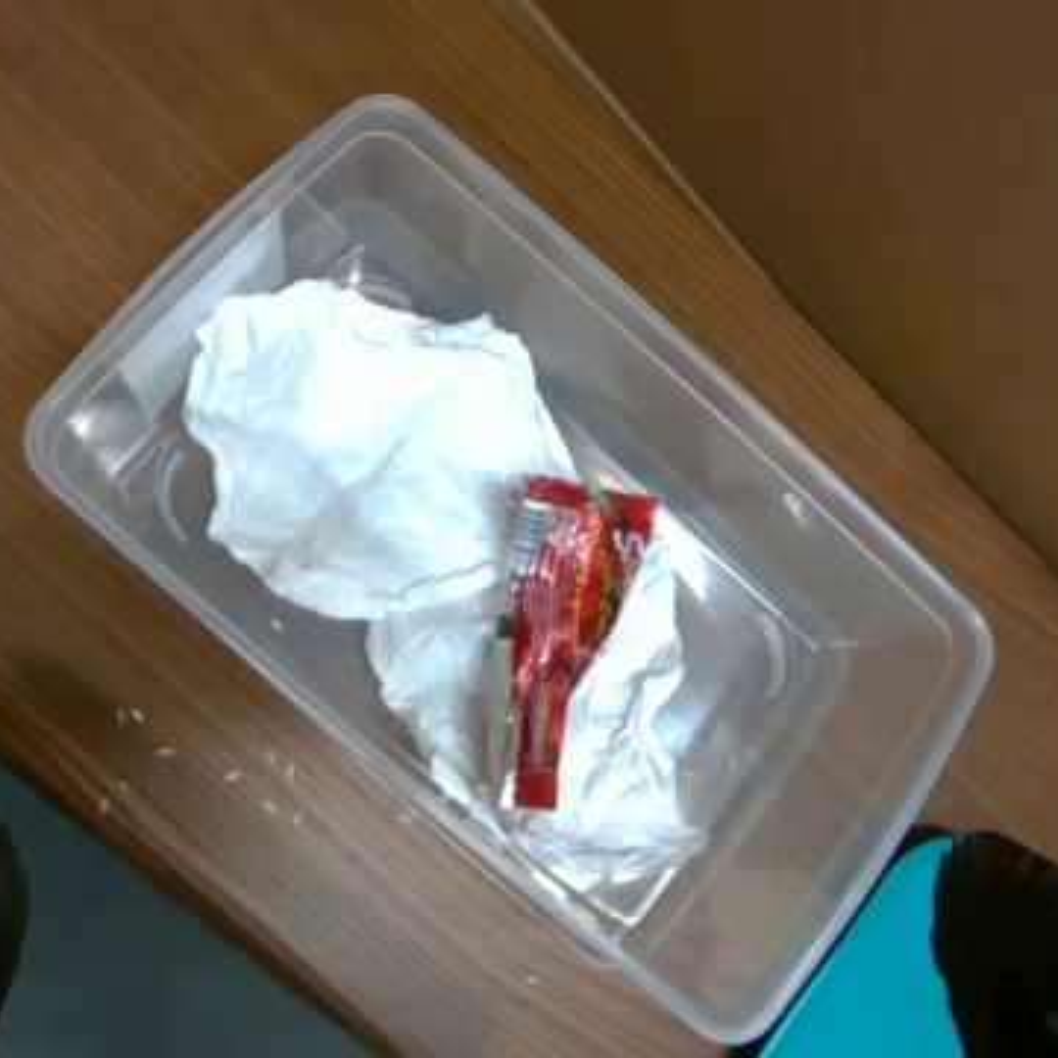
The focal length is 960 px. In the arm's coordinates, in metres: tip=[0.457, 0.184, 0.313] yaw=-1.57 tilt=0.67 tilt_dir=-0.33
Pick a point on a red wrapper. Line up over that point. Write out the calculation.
Red wrapper: pixel (583, 530)
Where the gripper would land: (292, 736)
Error right in the image ≈ 0.114 m
Error up in the image ≈ 0.086 m
Image right, in the arm's axes = (cos(yaw), sin(yaw)) = (cos(-1.57), sin(-1.57)) = (0.001, -1.000)
Image up, in the arm's axes = (-sin(yaw), cos(yaw)) = (1.000, 0.001)
Move = error right · image right + error up · image up = 0.114 · (0.001, -1.000) + 0.086 · (1.000, 0.001) = (0.086, -0.114) m
Goal = tip + move = (0.457, 0.184) + (0.086, -0.114) = (0.543, 0.070) m
Distance to move = √(0.086² + (-0.114)²) = 0.143 m
Already lined up (within 0.02 m)? 0.143 ≥ 0.02, so no
